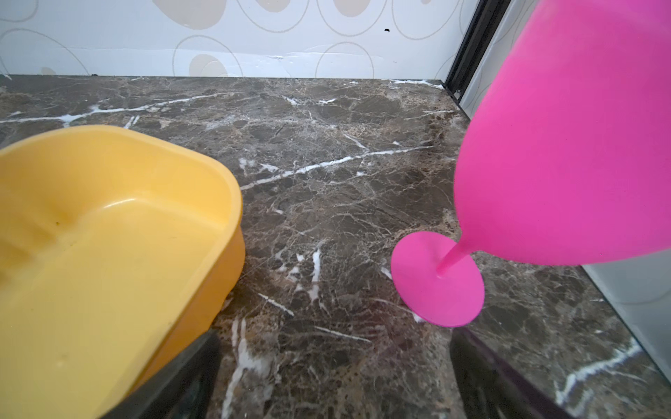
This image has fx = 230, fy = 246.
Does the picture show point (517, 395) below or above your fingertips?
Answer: below
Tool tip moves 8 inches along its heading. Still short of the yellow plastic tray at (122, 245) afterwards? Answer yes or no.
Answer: no
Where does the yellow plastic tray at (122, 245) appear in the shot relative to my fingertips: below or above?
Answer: above
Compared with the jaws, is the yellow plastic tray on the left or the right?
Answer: left
